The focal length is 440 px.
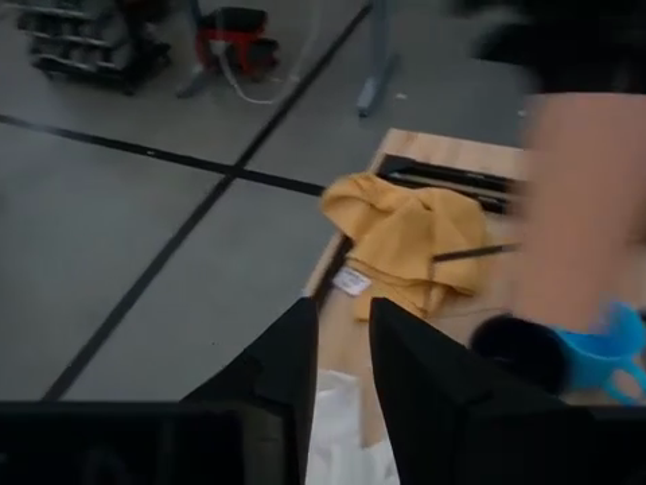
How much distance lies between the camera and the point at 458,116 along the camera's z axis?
2455 millimetres

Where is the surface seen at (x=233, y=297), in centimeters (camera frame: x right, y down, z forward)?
(-36.6, 22.2, 176.9)

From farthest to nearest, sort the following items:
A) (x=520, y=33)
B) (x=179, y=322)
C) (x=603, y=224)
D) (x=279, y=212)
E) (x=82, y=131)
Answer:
(x=82, y=131) → (x=279, y=212) → (x=179, y=322) → (x=520, y=33) → (x=603, y=224)

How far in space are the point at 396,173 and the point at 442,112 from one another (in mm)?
1844

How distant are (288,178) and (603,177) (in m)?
2.065

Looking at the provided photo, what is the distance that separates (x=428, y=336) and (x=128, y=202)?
240.7 centimetres

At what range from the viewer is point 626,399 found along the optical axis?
1.710 ft

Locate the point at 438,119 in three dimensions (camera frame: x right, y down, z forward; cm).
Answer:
(64.2, -68.8, 245.7)

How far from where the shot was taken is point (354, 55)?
305.5 cm

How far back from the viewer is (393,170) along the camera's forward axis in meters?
0.842

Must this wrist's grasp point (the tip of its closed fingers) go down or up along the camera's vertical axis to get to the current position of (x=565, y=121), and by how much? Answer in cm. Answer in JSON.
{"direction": "up", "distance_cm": 8.6}

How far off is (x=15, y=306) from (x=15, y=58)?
277.0 cm

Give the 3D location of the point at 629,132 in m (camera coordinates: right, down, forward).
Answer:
(0.156, -0.056, 0.225)

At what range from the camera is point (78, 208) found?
224.3cm

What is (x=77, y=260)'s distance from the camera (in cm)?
199.6

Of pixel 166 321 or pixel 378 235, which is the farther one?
pixel 166 321

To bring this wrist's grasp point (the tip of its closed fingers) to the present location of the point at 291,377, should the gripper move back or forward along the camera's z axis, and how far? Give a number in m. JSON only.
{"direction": "back", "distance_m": 0.043}

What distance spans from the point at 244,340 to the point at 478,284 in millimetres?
1150

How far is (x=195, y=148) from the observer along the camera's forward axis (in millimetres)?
2512

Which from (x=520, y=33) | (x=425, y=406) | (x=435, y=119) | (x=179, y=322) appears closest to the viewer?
(x=425, y=406)

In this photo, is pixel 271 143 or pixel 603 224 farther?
pixel 271 143

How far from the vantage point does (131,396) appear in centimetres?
151.8

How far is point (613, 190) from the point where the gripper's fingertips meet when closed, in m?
0.197

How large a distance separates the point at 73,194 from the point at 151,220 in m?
0.564

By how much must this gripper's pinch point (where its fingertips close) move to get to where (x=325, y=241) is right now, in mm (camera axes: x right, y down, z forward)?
(1, -23, 1818)

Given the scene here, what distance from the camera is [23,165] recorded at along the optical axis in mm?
2543
